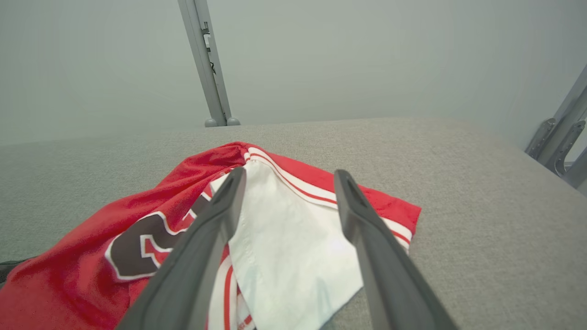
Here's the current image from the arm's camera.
* **depth reading for point (x=376, y=311):** 6.2 centimetres
* **point (x=343, y=195)-point (x=109, y=26) closer to camera:** Point (x=343, y=195)
* **d(point (x=109, y=26), point (x=376, y=311)):** 78.0 centimetres
* **depth reading for point (x=146, y=16):** 53.1 centimetres
* **farther from viewpoint point (x=377, y=79) vs point (x=231, y=136):** Point (x=377, y=79)
* **point (x=187, y=240) z distance from camera:** 6.8 centimetres
* **range point (x=231, y=136) to point (x=187, y=240):** 30.9 centimetres
